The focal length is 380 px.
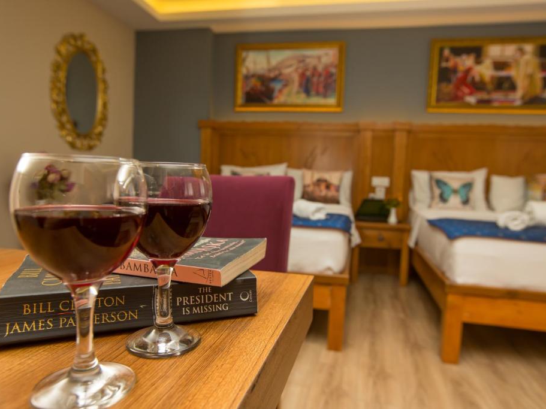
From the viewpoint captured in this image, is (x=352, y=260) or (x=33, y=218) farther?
(x=352, y=260)

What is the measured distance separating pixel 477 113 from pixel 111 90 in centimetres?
386

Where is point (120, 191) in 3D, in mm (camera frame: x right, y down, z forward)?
(-140, -12, 352)

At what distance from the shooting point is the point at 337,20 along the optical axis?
3937 mm

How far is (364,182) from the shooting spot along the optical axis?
401 centimetres

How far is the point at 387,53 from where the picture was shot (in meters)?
4.04

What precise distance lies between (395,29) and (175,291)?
4291 millimetres

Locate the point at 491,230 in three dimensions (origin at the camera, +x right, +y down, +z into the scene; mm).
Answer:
(1214, 144, 2078)

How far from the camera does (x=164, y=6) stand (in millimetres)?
4123

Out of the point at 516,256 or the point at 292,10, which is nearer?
the point at 516,256

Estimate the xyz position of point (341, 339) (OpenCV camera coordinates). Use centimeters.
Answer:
(39, 76, 213)

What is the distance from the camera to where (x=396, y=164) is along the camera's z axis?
3938mm

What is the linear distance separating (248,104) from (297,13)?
3.60 ft

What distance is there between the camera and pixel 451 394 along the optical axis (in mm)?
1707

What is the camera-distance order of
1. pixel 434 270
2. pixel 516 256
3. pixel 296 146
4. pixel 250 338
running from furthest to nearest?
pixel 296 146 → pixel 434 270 → pixel 516 256 → pixel 250 338

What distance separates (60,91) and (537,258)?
3.66 meters

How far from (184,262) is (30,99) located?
3.19 m

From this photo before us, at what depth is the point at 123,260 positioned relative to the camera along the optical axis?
374 millimetres

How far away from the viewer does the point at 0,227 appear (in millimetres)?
2894

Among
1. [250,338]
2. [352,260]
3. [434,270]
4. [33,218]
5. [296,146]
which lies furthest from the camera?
[296,146]

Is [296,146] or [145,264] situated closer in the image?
[145,264]

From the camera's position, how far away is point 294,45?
13.8ft

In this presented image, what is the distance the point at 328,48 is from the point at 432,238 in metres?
2.51
